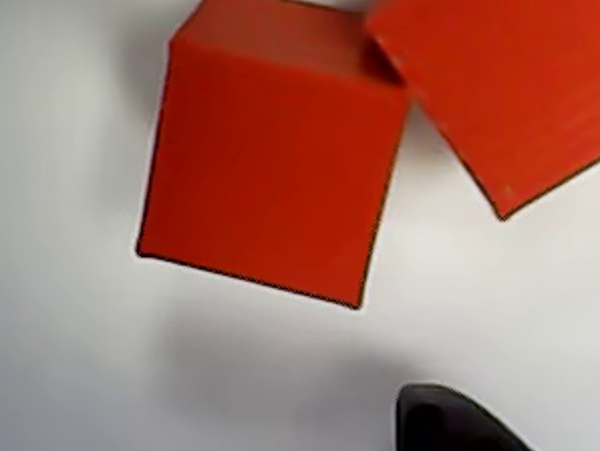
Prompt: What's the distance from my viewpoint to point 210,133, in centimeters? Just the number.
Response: 9.7

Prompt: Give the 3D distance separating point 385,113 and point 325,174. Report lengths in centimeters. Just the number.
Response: 0.8

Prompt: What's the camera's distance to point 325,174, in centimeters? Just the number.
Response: 9.7

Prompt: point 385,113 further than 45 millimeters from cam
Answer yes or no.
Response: Yes

